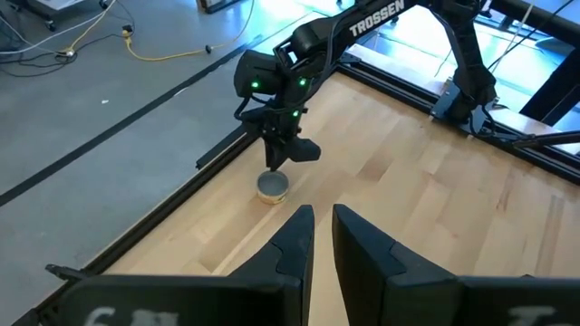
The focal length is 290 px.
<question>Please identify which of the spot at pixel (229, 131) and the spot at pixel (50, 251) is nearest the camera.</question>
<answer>The spot at pixel (50, 251)</answer>
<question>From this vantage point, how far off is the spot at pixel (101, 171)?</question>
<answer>Approximately 163.0 cm</answer>
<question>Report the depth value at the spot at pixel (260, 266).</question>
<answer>Approximately 6.2 cm</answer>
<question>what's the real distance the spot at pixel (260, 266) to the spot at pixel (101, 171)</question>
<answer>Approximately 189.6 cm</answer>
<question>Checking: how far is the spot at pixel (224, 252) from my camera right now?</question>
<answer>Approximately 54.0 cm</answer>
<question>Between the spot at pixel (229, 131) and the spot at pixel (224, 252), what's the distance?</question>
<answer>Approximately 139.1 cm</answer>
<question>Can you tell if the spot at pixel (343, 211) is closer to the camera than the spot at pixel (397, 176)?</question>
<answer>Yes</answer>
